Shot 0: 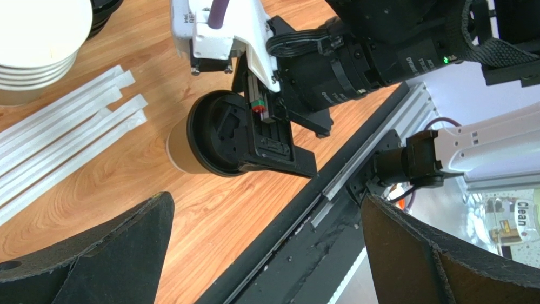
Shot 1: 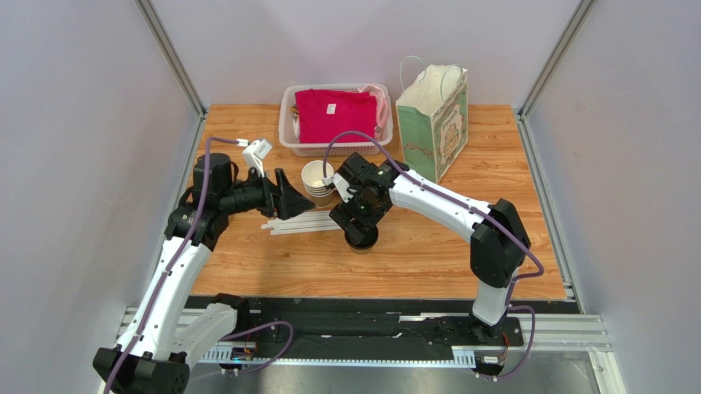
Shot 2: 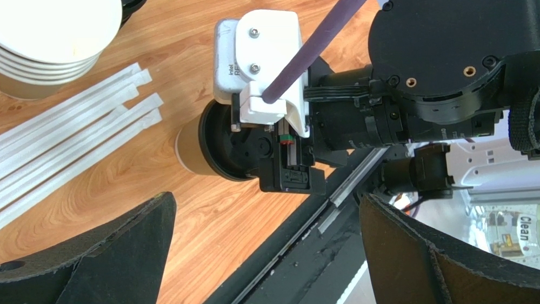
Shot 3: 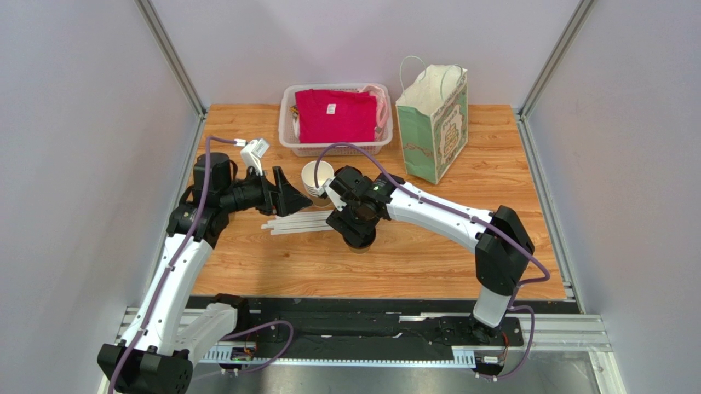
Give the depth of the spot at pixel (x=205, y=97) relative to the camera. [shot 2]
~0.441 meters.
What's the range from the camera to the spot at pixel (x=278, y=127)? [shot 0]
~0.261 meters.
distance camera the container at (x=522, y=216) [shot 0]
~0.796 meters.
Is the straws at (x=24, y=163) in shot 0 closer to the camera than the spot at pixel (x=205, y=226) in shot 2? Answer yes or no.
Yes.
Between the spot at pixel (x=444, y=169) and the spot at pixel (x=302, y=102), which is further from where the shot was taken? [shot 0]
The spot at pixel (x=444, y=169).
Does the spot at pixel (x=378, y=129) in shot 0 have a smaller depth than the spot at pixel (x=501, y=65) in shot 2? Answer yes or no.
No.
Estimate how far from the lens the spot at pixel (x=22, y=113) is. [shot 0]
~0.326 meters.
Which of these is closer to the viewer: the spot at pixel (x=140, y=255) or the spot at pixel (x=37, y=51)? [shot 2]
The spot at pixel (x=140, y=255).
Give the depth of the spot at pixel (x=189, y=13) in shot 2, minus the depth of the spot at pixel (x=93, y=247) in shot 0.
0.360 meters.
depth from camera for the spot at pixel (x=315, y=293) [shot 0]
~0.504 meters.
